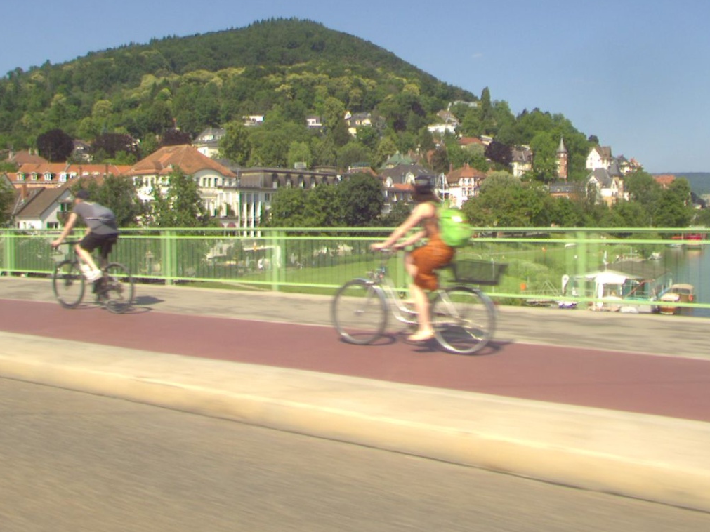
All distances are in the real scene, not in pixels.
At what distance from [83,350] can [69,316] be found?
2548mm

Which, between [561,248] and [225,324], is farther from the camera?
[561,248]

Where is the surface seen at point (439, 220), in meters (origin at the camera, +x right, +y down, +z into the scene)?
(0.80, -0.42, 6.59)

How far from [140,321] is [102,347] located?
1.62m

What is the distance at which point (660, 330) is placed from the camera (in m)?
7.79

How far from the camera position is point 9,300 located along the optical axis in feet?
36.4

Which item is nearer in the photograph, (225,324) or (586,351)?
(586,351)

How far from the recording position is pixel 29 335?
26.1 ft

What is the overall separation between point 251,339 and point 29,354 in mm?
2252

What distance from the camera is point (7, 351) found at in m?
7.10

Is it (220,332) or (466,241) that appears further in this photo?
(220,332)

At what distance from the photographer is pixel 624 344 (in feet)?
23.4

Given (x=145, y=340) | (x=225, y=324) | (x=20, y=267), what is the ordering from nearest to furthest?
(x=145, y=340) → (x=225, y=324) → (x=20, y=267)

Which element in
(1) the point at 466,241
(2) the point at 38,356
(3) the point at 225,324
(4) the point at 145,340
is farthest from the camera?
(3) the point at 225,324

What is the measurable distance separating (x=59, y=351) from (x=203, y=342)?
57.1 inches

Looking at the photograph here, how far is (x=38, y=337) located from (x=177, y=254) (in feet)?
16.6

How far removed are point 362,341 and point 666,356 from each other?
2855 mm

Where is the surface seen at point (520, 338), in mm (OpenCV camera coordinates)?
(1738, 730, 7435)

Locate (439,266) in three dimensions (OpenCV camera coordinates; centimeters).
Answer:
(79, 0, 654)

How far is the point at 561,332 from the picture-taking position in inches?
306

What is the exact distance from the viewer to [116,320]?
898cm

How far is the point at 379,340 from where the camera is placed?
7370 millimetres

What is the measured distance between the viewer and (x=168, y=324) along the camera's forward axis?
28.2ft
